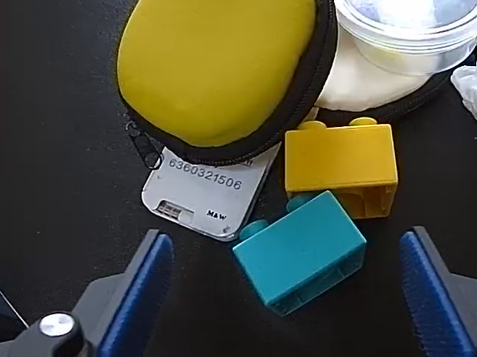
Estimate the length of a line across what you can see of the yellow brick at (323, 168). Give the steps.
Actual span: about 3.1 cm
Edge pixels: (284, 168), (396, 168)
Span in pixels = 396 - 284 = 112 px
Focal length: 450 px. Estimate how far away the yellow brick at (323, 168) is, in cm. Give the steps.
Distance from the camera = focal length * actual span / span in pixels = 450 * 3.1 / 112 = 12.5 cm
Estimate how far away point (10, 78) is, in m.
0.201
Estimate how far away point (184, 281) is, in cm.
14.3
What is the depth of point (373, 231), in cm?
14.3
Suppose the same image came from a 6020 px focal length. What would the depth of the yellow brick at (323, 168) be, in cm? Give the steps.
Distance from the camera = focal length * actual span / span in pixels = 6020 * 3.1 / 112 = 166.6 cm
